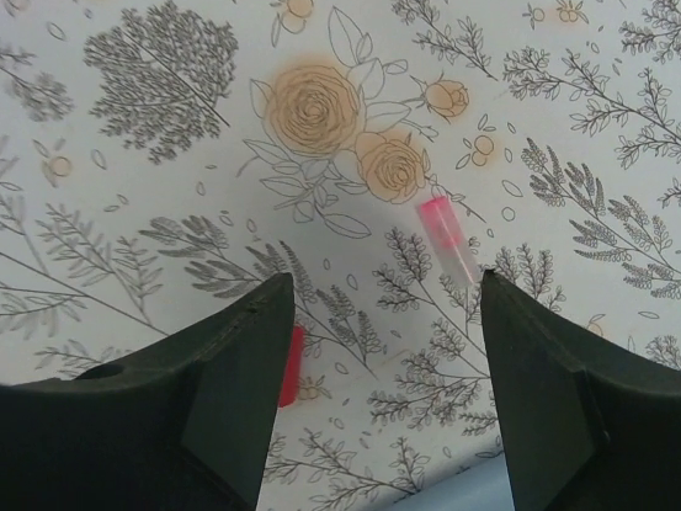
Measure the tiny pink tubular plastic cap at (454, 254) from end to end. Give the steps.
Actual size ≈ 4.0 cm
Edges: (431, 201), (467, 285)
Size in pixels = sqrt((467 - 431)^2 + (285 - 201)^2) = 91 px
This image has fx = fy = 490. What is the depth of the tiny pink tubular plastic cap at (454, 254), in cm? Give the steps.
Depth = focal length * actual size / size in pixels = 490 * 4.0 / 91 = 21.5 cm
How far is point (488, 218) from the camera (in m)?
0.213
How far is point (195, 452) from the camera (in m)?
0.075
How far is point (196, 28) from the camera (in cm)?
19.3
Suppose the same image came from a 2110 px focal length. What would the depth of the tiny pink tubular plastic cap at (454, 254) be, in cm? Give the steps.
Depth = focal length * actual size / size in pixels = 2110 * 4.0 / 91 = 92.7 cm
